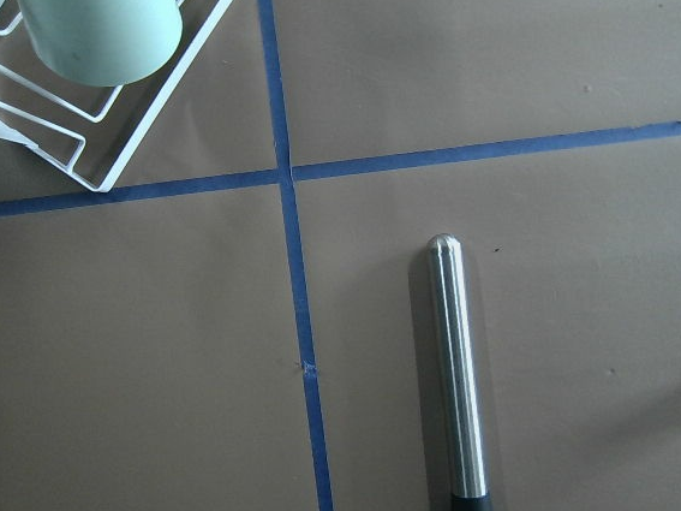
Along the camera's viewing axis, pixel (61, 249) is 37.9 centimetres out.
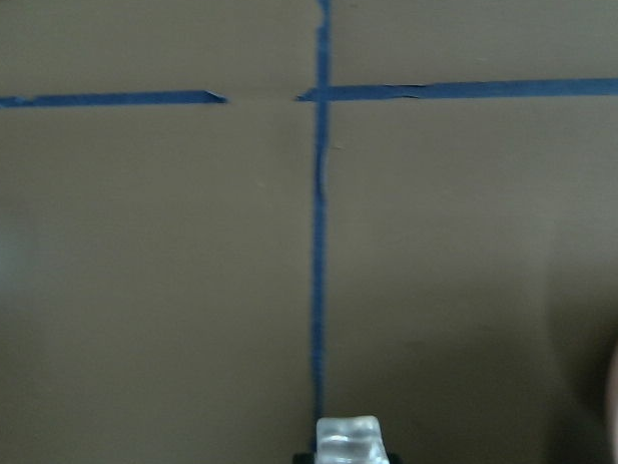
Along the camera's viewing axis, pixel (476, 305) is 30.7 centimetres out.
